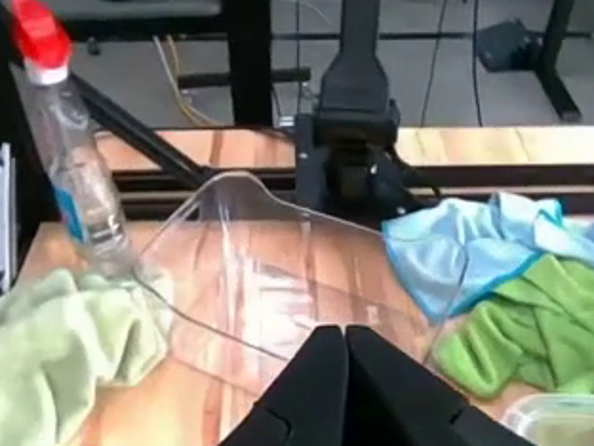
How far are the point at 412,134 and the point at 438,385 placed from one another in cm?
78.3

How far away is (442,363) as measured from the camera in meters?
0.552

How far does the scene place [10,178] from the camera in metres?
0.650

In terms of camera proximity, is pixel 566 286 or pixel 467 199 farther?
pixel 467 199

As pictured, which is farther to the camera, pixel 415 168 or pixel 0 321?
pixel 415 168

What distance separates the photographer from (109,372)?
20.30 inches

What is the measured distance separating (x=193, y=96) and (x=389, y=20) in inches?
46.14

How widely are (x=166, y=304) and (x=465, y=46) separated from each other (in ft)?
8.642

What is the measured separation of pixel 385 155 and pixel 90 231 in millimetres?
332

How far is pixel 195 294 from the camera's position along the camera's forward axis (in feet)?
2.060

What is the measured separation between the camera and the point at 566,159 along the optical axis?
2.593 ft

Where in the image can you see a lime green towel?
[566, 332]

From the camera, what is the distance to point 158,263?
2.169 ft

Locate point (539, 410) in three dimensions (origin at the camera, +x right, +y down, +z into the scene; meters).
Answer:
(0.145, 0.112, 0.363)

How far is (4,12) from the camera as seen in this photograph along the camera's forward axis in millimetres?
569

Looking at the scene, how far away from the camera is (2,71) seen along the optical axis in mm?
593

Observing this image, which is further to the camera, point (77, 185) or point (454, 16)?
point (454, 16)

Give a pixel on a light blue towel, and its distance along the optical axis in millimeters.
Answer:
[507,237], 648 millimeters

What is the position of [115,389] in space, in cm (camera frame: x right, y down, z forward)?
(-16.1, 14.8, 54.0)
